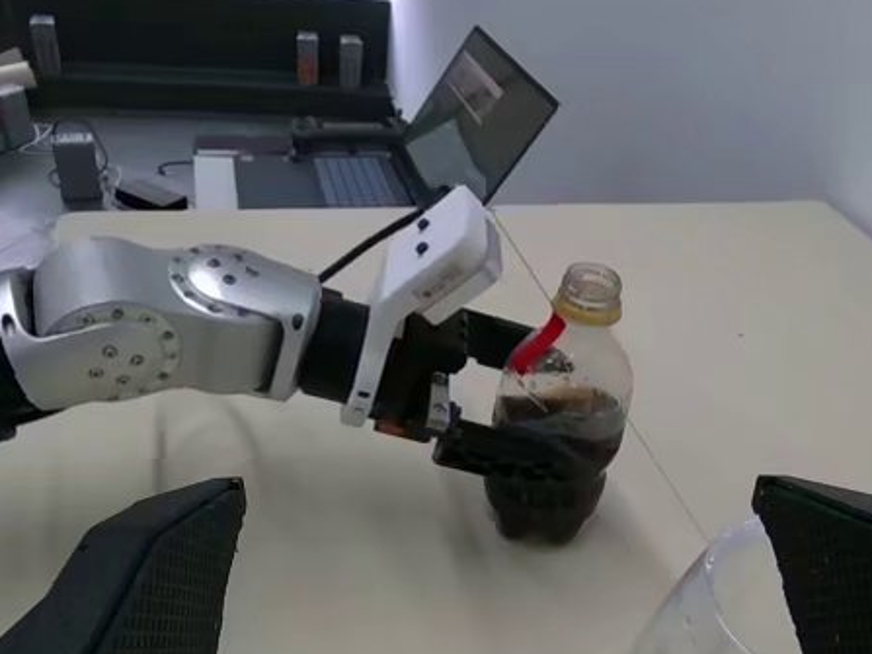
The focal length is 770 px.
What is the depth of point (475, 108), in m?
0.964
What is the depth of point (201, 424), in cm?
45.9
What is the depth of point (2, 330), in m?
0.298
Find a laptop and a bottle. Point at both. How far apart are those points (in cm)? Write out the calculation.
Laptop: pixel (486, 110), depth ≈ 94.5 cm
Bottle: pixel (564, 389), depth ≈ 35.7 cm
Gap in the image plane ≈ 37.4 cm
Depth gap = 94.5 - 35.7 = 58.8 cm
Distance = √(gap in the image plane² + depth gap²) = √(37.4² + 58.8²) = 69.7 cm
